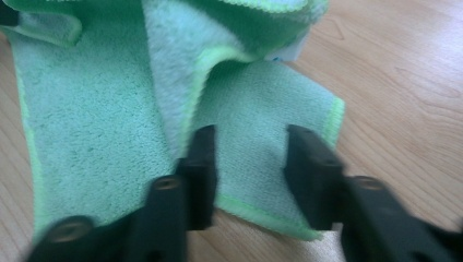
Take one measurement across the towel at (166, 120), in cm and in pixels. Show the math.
Physical size ≈ 17.2 cm
Opposite edges: (23, 120), (341, 120)
Size in pixels = 341 - 23 = 318 px
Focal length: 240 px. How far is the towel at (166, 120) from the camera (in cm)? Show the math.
Depth = focal length · physical size / size in pixels = 240 · 17.2 / 318 = 13.0 cm
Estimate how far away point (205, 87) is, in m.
0.133
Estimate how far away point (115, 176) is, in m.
0.107
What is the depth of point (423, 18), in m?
0.165
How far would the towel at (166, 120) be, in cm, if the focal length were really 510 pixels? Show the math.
Depth = focal length · physical size / size in pixels = 510 · 17.2 / 318 = 27.6 cm
